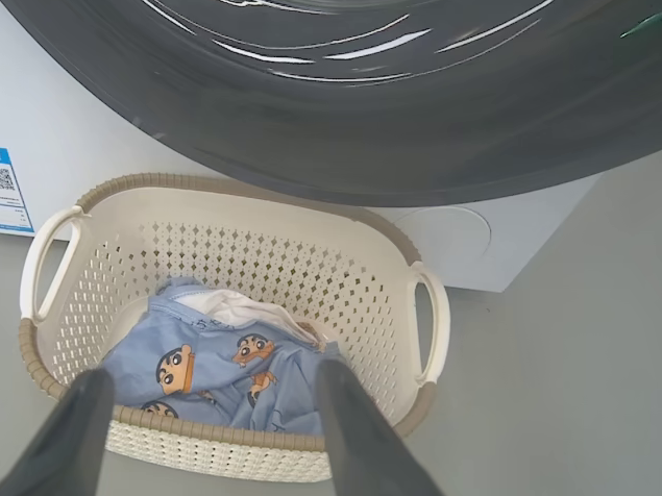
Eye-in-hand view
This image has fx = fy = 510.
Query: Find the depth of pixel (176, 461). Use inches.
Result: 14.2 in
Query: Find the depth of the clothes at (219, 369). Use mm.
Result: 362 mm
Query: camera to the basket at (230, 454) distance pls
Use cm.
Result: 30.9 cm
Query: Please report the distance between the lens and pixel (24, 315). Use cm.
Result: 29.9 cm
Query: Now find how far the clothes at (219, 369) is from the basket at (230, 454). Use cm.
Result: 6.9 cm
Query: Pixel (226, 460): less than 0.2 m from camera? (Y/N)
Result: N
